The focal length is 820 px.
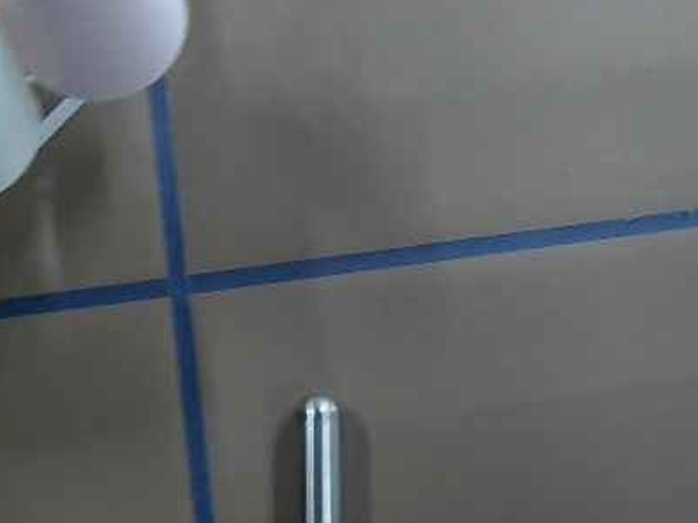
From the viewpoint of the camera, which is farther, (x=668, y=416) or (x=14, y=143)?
(x=668, y=416)

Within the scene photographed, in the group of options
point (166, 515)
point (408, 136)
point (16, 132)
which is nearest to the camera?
point (16, 132)

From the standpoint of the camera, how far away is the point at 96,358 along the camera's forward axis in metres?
0.409

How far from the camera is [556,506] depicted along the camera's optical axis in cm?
40.6

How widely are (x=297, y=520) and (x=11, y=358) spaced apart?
0.537ft

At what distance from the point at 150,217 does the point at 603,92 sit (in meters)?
0.245

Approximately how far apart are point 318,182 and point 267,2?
0.326 ft

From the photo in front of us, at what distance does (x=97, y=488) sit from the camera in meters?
0.399

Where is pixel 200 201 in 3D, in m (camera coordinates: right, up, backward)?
(-0.076, 0.031, -0.422)

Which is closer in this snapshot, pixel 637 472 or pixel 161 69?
pixel 161 69

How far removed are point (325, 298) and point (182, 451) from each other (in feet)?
0.343

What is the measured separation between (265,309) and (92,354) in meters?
0.089

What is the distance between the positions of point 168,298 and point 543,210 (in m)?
0.198

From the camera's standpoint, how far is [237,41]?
435 mm

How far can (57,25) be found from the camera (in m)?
0.300

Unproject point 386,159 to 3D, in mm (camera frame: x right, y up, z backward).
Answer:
(20, 53, -428)

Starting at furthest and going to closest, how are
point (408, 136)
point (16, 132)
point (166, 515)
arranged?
1. point (408, 136)
2. point (166, 515)
3. point (16, 132)

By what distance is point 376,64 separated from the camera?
0.435 meters

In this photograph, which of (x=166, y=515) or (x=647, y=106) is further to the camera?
(x=647, y=106)

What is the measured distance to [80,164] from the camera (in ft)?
1.386

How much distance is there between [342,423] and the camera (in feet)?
1.337

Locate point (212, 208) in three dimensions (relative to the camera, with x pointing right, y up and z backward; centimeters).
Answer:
(-7.0, 2.7, -42.2)

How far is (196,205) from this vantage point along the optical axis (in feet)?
1.383
